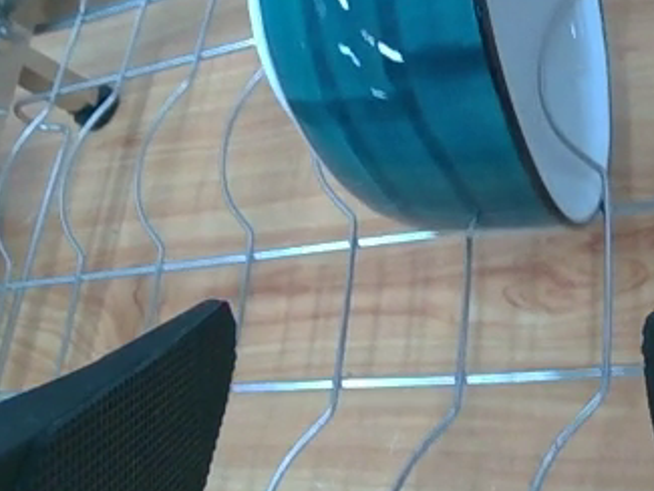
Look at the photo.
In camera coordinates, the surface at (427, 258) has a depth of 291 mm.
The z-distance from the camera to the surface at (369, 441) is 279 mm.
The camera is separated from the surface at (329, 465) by 285 mm.
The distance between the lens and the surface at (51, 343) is 391 mm.
